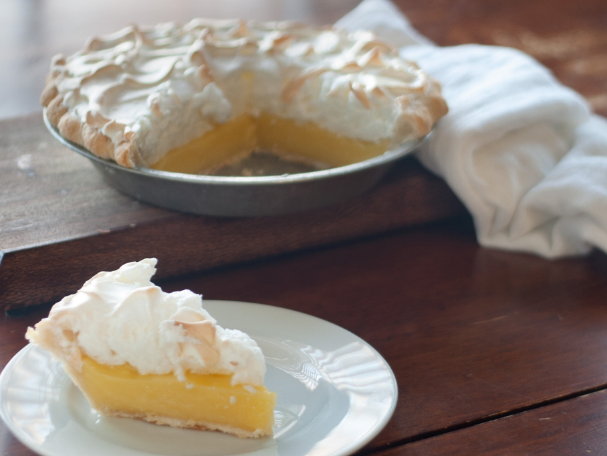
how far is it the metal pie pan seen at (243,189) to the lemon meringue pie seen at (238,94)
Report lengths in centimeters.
16.7
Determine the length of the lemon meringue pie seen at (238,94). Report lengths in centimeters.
27.0
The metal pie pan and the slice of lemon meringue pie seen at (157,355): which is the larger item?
metal pie pan
